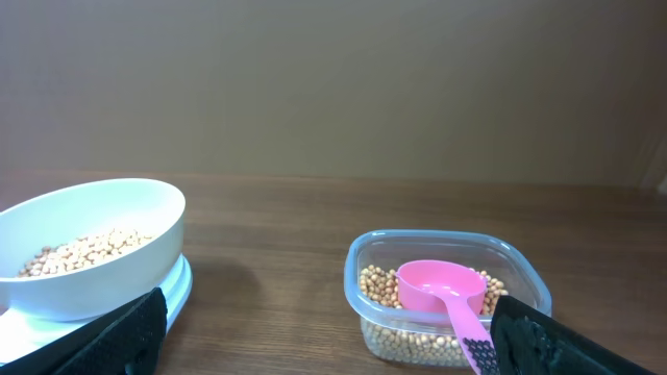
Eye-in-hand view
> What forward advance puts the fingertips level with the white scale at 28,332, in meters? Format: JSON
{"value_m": 0.125}
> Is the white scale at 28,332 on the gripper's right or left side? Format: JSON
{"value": "left"}
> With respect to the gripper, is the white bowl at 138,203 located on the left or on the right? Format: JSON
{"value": "left"}
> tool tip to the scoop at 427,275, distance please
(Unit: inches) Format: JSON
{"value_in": 9.8}
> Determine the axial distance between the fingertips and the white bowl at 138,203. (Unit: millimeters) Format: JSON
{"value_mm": 264}
